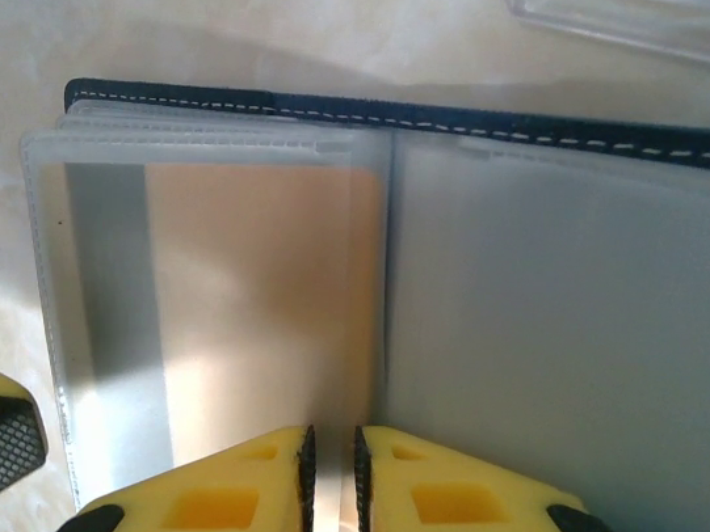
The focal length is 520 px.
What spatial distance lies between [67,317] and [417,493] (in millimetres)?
81

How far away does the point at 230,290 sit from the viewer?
0.282ft

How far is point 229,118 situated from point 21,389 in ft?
0.207

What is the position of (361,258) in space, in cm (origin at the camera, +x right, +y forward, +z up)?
(0.1, 8.1, 0.1)

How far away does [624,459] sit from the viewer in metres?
0.075

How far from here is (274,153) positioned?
0.078 metres

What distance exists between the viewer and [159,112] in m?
0.108

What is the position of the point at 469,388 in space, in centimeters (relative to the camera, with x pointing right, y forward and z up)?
(1.8, 8.3, -1.9)

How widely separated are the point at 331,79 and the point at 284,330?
4.3cm

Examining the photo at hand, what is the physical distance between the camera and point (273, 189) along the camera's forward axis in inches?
3.11

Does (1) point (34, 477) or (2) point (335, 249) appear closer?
(2) point (335, 249)

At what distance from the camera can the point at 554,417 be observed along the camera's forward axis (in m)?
0.077

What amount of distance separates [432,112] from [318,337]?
0.040 metres

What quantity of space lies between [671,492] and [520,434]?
21 millimetres

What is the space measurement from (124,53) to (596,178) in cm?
9.9

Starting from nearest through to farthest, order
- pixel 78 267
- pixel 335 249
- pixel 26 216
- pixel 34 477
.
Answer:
pixel 335 249 < pixel 78 267 < pixel 26 216 < pixel 34 477

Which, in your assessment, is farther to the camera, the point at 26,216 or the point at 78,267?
the point at 26,216

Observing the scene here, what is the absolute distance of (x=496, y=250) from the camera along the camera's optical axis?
7.7cm

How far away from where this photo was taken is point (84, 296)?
0.338 ft

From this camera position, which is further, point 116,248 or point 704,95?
point 116,248

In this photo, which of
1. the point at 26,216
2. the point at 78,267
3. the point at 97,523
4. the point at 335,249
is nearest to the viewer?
the point at 97,523

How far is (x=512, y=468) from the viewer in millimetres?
82

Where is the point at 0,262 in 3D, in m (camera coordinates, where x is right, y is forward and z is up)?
(-0.112, 0.157, 0.001)
